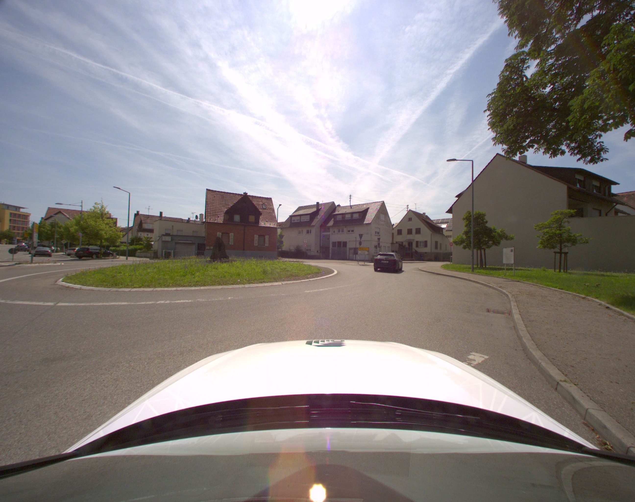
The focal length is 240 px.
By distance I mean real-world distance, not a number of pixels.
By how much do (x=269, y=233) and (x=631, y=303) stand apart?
32.3 metres

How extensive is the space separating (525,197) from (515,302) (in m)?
21.3

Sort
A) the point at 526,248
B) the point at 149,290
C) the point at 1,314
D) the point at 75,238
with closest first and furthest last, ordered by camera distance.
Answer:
the point at 1,314
the point at 149,290
the point at 526,248
the point at 75,238

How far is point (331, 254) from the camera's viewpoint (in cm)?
4468

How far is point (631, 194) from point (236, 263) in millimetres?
50973

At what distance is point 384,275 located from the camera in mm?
14618

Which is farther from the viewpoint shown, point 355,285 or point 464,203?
point 464,203

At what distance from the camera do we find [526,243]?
21958 mm

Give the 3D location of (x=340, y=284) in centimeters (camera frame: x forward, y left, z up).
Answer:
(1009, -77, -147)

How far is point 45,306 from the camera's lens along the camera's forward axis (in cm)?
622

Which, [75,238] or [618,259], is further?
[75,238]

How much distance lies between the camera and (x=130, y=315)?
5428 mm

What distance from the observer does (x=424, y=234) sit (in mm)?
47506

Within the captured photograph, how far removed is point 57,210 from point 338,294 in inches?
4537

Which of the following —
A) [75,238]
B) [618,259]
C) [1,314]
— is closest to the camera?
[1,314]

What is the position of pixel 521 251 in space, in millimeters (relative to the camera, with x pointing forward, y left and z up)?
(22291, -18731, -213)

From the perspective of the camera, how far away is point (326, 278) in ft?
39.0

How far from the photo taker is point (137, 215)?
5627 centimetres

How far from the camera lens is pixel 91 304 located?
6.39m

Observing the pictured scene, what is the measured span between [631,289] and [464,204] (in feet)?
72.6

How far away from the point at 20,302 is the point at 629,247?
31.9 meters

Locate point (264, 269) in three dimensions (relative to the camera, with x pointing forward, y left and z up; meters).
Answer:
(12.05, 2.90, -0.98)
